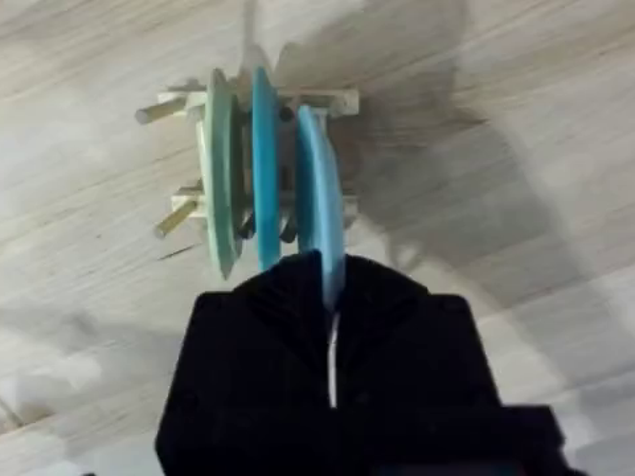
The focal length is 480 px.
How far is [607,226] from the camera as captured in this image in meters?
0.33

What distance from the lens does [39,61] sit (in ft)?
1.04

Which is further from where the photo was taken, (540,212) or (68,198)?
(68,198)

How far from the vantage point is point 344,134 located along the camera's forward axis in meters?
0.32

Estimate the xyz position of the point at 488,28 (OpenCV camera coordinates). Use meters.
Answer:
(0.104, -0.127, 0.290)

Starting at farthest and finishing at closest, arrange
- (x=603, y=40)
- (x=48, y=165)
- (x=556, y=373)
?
1. (x=556, y=373)
2. (x=48, y=165)
3. (x=603, y=40)

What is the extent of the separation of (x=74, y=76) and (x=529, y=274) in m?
0.34

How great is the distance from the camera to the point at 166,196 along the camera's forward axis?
344mm

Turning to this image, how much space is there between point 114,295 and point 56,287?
0.04 m

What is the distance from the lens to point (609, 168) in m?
0.31

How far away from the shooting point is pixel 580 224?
32.8cm

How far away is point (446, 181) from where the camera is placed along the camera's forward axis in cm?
32.5

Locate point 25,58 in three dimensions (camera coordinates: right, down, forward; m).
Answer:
(-0.191, -0.117, 0.318)

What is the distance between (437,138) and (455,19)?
72mm

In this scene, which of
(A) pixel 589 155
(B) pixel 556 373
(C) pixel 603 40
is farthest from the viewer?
(B) pixel 556 373

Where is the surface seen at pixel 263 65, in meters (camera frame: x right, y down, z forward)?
(-0.034, -0.110, 0.307)

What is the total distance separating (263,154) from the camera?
21.7 cm

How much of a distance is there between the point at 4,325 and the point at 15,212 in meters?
0.10

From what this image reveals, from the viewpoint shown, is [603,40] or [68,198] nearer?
[603,40]

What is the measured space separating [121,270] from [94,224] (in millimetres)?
39

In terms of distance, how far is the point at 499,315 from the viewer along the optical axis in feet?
1.17

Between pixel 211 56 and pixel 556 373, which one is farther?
pixel 556 373

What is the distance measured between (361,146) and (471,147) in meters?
0.07
